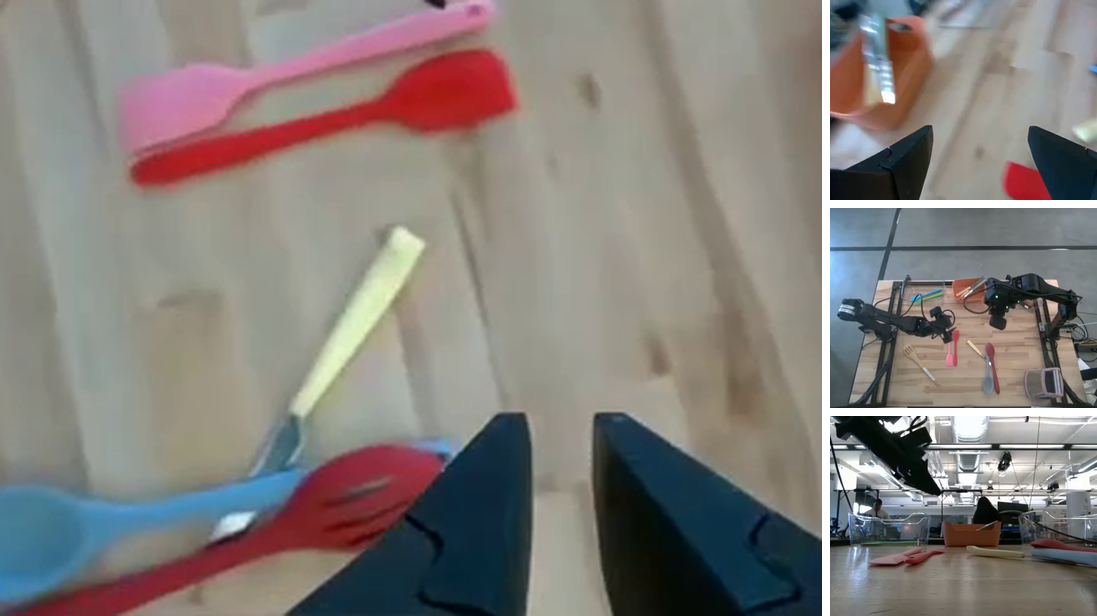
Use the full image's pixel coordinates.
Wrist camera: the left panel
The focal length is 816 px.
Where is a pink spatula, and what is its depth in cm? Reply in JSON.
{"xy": [307, 68], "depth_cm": 43.6}
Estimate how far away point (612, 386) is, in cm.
41.9
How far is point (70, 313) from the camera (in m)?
0.43
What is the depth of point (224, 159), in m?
0.43
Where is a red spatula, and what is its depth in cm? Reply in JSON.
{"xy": [331, 120], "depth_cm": 43.3}
